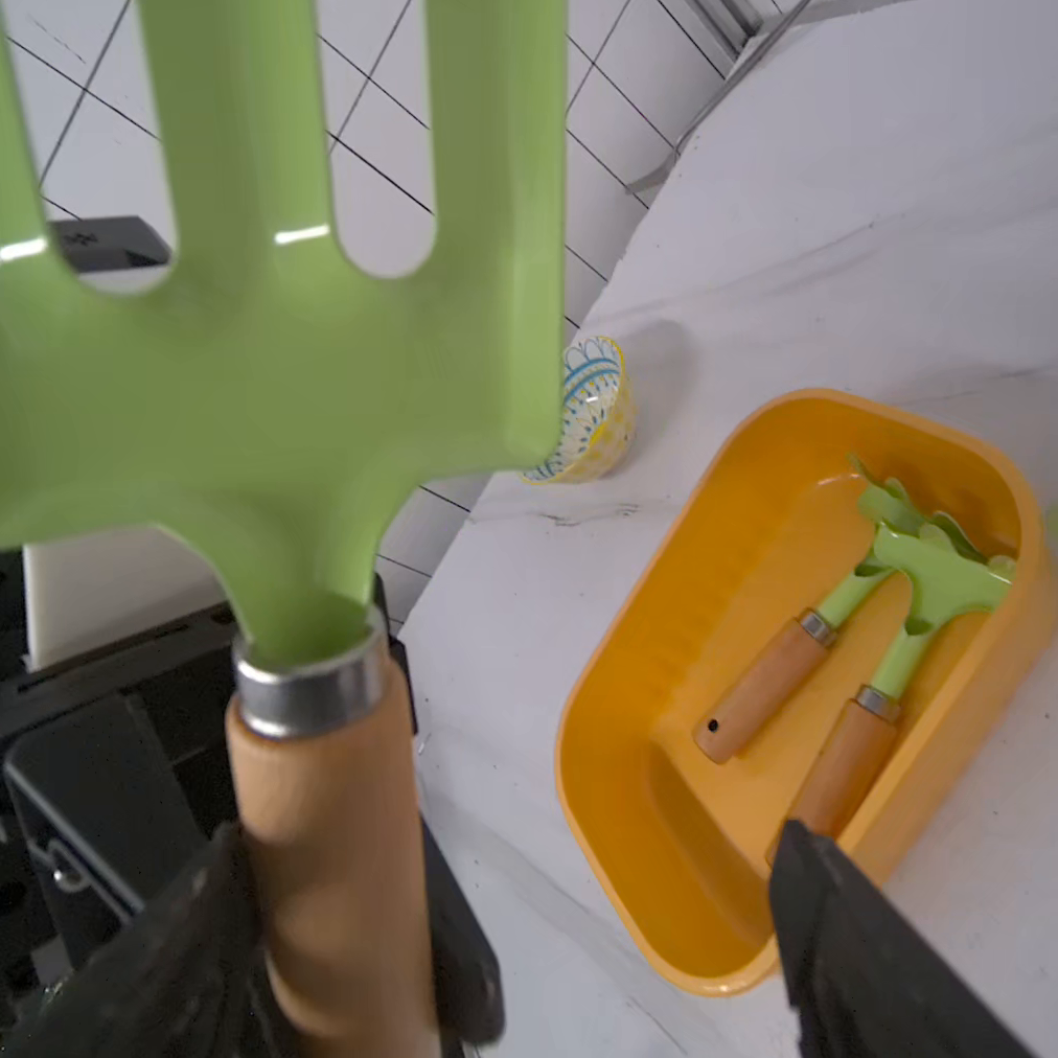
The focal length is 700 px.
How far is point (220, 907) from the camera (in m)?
0.08
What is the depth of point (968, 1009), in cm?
6.4
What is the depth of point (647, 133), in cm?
69.8
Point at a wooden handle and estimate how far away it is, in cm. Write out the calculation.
Location: (321, 792)
Edges: (260, 898), (424, 878)
Span in pixels = sqrt((424 - 260)^2 + (898 - 878)^2) = 165 px
Real span: about 2.0 cm
Depth = focal length * real span / span in pixels = 700 * 2.0 / 165 = 8.5 cm
